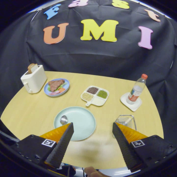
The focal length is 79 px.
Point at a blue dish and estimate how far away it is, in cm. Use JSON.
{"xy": [66, 86], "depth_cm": 54.3}
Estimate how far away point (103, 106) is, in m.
0.448
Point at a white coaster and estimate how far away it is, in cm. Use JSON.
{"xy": [124, 101], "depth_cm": 47.0}
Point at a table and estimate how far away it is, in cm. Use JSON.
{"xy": [35, 110], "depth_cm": 35.3}
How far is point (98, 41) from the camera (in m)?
0.589
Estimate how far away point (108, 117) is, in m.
0.386
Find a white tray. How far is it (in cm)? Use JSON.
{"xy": [97, 100], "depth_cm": 46.7}
